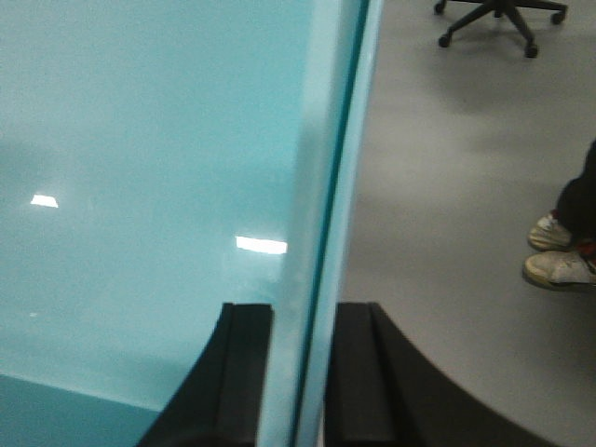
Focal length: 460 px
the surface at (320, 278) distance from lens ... 4.3 in
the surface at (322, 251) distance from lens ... 4.6 in
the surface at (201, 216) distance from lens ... 7.7 in
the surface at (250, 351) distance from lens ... 3.4 in
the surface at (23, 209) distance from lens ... 8.6 in
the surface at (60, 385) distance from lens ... 8.8 in
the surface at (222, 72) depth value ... 7.6 in
